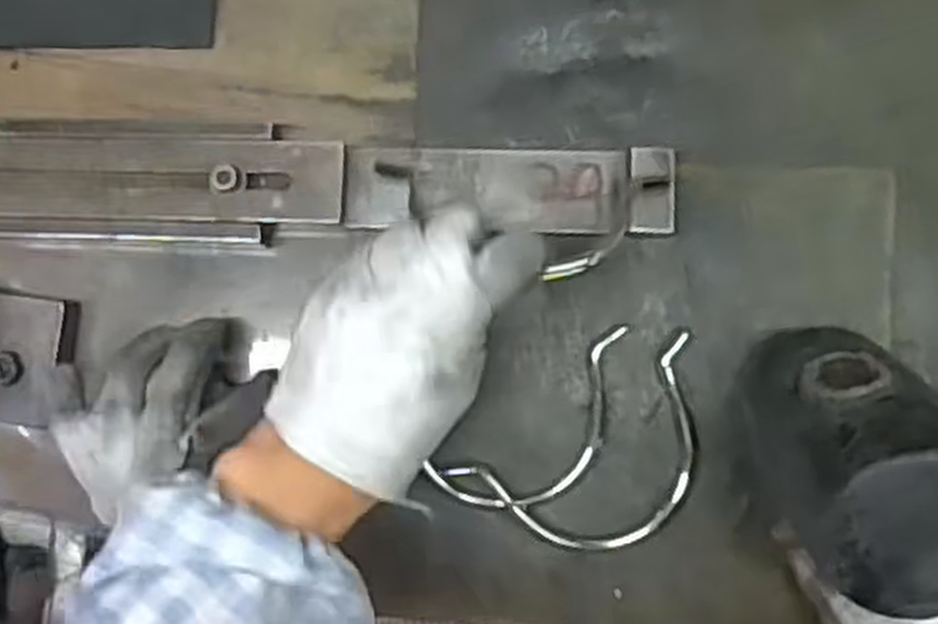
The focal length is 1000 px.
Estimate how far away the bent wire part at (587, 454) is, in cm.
45.1
